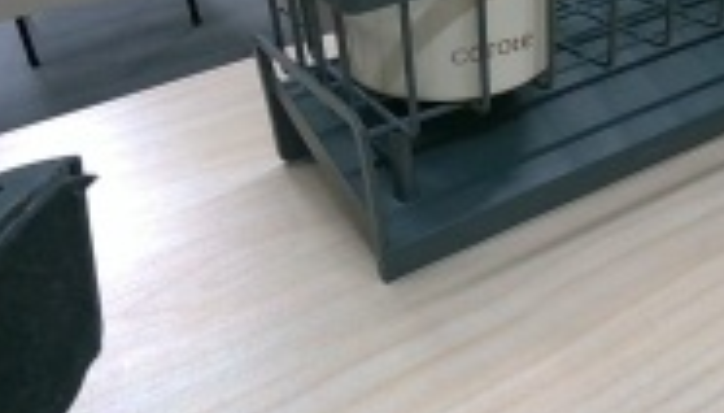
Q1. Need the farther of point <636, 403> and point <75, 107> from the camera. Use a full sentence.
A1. Checking point <636, 403> against point <75, 107>, the farther from the camera turns out to be point <75, 107>.

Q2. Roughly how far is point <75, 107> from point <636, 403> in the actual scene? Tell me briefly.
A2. Straight-line distance, point <75, 107> to point <636, 403>: 1830 millimetres.

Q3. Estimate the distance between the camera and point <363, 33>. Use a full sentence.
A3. The distance from the camera to point <363, 33> is 280 millimetres.

